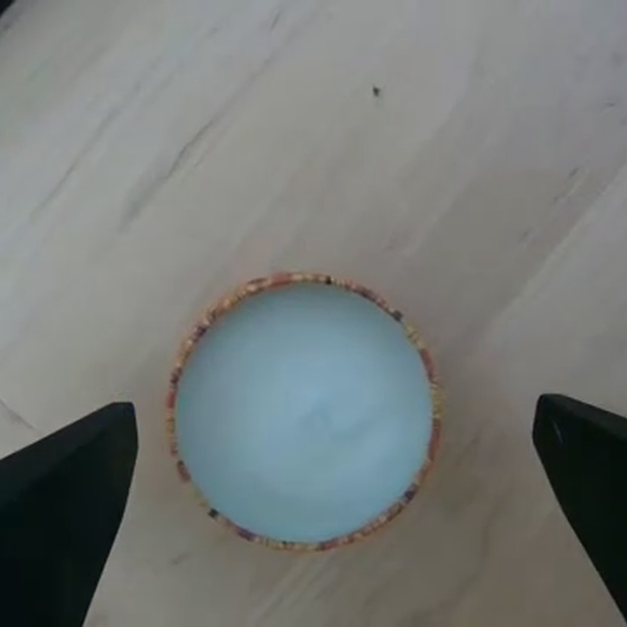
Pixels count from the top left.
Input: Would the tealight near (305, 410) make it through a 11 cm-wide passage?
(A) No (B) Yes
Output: B
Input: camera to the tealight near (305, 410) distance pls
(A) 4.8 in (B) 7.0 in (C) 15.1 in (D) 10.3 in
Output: A
